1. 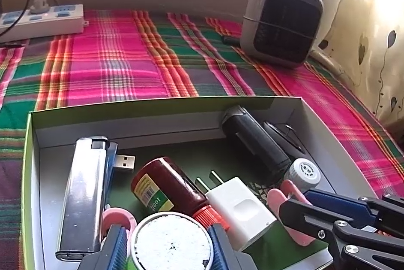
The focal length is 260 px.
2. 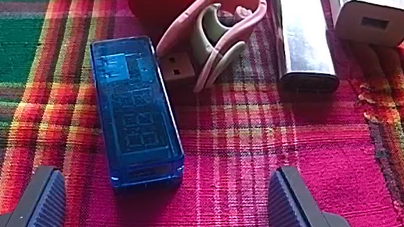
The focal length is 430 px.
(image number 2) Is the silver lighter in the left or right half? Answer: Right.
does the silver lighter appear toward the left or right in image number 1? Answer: Left.
